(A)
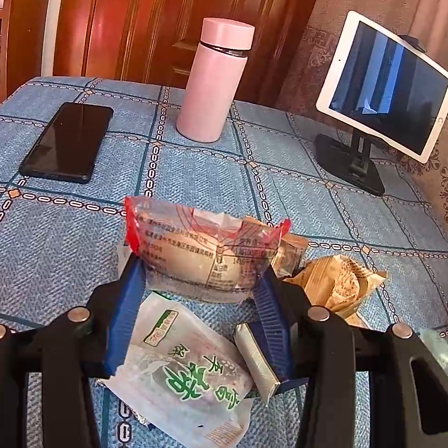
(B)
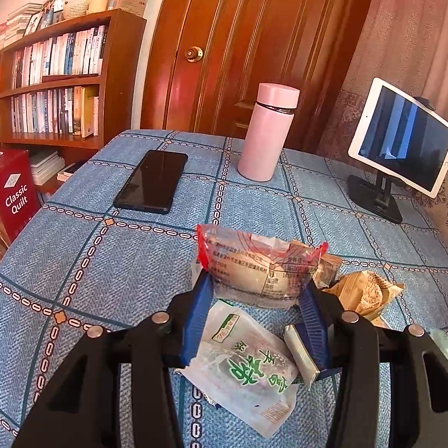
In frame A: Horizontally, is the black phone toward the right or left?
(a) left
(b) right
a
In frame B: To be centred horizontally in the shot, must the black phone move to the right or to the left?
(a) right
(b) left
a
